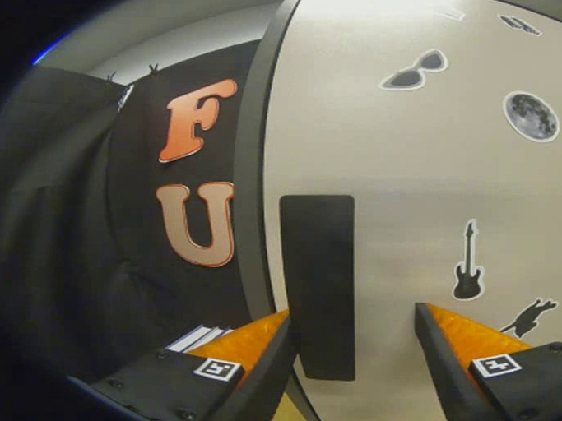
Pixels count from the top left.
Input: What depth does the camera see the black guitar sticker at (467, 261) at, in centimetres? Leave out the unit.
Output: 11.0
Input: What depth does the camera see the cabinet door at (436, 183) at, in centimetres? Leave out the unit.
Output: 11.7
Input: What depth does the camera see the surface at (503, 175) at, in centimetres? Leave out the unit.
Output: 9.6
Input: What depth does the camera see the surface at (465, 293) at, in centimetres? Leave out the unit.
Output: 11.0
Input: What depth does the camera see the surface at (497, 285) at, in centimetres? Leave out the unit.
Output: 10.0
